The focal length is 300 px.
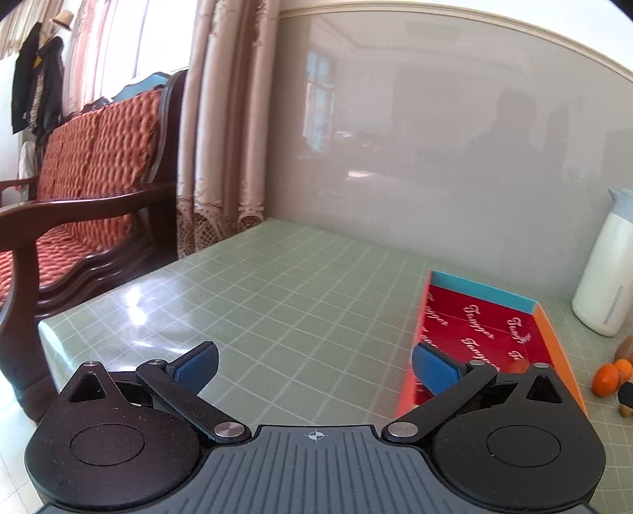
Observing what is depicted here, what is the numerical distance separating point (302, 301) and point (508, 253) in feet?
1.41

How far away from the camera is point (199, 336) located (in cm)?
27.9

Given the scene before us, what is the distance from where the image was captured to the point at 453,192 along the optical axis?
20.36 inches

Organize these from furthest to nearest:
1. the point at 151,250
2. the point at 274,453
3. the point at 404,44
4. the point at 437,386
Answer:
the point at 151,250 → the point at 404,44 → the point at 437,386 → the point at 274,453

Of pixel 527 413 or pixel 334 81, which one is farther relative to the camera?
pixel 334 81

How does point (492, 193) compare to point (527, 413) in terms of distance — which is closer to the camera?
point (527, 413)

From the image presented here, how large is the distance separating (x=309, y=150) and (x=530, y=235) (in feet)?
1.66

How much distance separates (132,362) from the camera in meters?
0.23

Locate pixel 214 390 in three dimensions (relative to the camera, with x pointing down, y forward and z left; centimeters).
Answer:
(9.7, 22.2, 8.4)

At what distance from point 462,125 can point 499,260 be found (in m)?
0.28

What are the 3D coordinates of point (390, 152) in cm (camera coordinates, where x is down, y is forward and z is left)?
(-24.2, 54.7, -15.0)

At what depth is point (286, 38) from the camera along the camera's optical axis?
0.54 meters

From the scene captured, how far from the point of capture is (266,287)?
38.7cm

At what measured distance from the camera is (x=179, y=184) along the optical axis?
59.8 cm

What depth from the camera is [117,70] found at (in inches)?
40.15

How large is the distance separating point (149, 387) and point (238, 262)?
1.240 ft

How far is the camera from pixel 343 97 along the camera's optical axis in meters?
0.55

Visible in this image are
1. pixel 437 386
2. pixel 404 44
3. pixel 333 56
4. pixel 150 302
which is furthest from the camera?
pixel 333 56

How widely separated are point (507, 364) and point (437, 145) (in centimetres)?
41.6

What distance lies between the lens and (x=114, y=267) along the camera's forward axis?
1.971ft

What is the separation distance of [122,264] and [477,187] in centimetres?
81.5

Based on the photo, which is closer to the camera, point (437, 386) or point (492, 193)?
point (437, 386)

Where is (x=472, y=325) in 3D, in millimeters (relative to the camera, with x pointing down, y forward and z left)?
(70, 349, -207)
